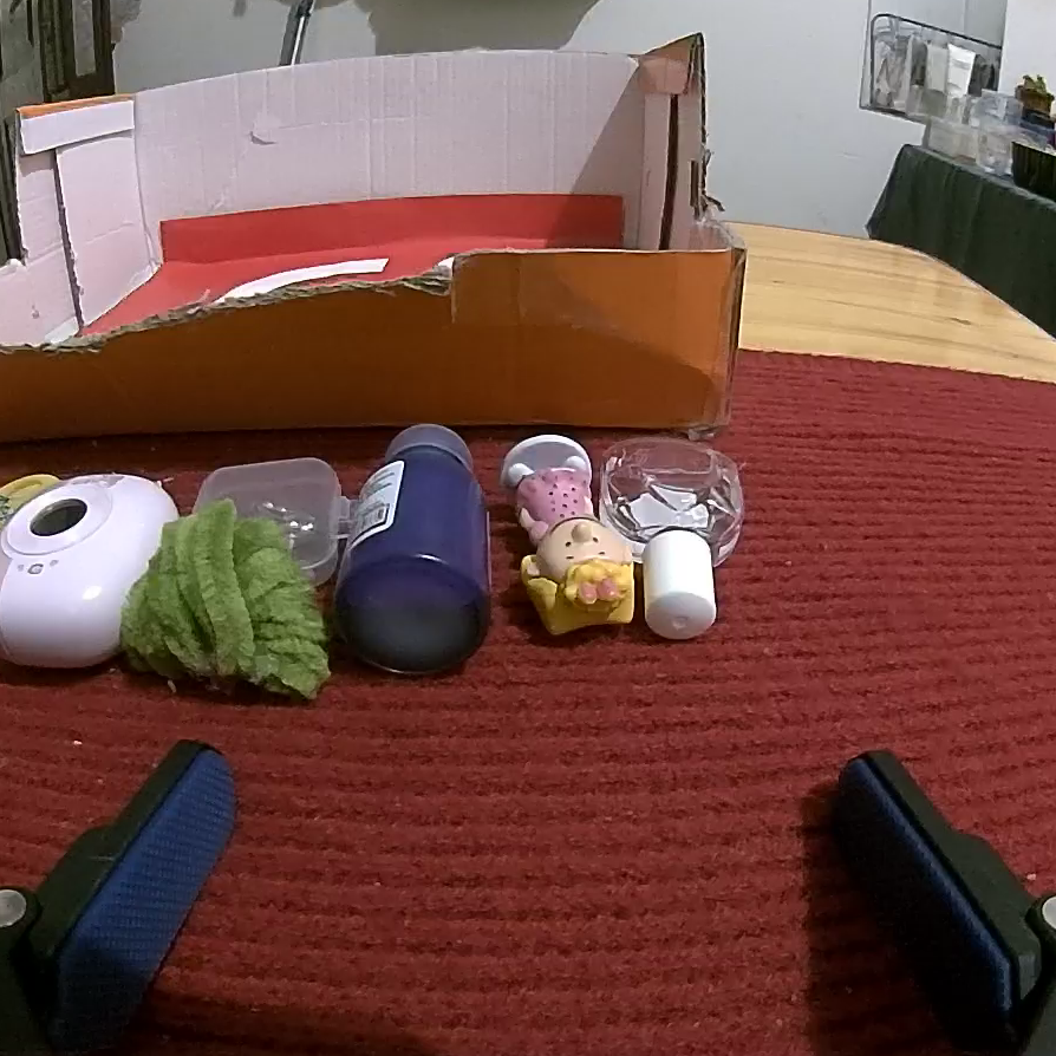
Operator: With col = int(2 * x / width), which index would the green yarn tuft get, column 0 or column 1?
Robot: Column 0
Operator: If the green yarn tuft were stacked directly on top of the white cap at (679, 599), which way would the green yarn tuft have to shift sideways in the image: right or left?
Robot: Right
